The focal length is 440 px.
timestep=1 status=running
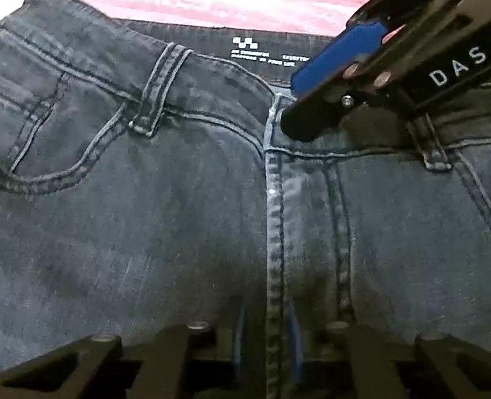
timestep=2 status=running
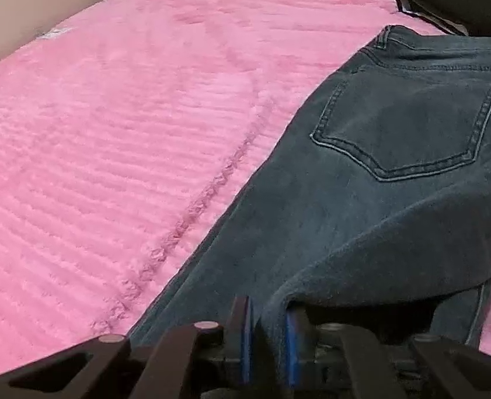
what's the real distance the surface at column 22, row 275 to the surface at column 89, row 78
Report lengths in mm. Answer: 430 millimetres
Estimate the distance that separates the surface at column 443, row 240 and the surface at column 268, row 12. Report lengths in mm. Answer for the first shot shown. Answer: 169 millimetres
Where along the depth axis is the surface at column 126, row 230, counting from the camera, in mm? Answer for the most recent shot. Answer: 352 millimetres
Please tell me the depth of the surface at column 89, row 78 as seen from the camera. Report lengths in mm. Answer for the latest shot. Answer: 672 millimetres
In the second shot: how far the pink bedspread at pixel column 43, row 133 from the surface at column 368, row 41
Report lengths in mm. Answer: 458 millimetres
